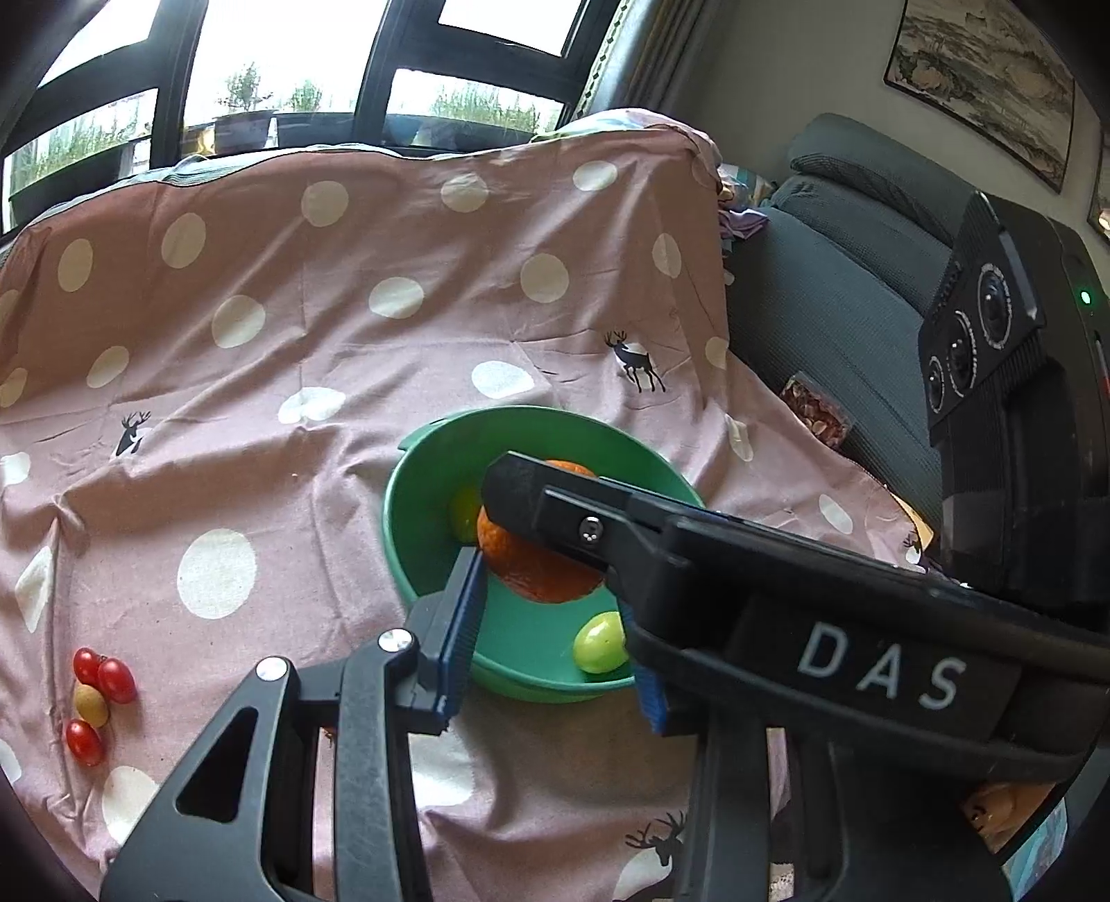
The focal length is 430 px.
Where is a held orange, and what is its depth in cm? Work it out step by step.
Location: (537, 569)
Opposite edges: (478, 538), (582, 596)
Apparent size = sqrt((582 - 478)^2 + (596 - 538)^2) = 119 px
Real size ≈ 3.2 cm
Distance = focal length * real size / apparent size = 430 * 3.2 / 119 = 11.6 cm
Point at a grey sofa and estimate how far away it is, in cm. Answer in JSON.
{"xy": [846, 278], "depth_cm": 60.9}
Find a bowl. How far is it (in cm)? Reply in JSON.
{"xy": [415, 479], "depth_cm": 25.0}
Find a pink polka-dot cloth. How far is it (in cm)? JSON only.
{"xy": [277, 334], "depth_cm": 37.7}
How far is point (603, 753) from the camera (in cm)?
20.8
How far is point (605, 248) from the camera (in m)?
0.547
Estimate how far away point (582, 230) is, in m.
0.542
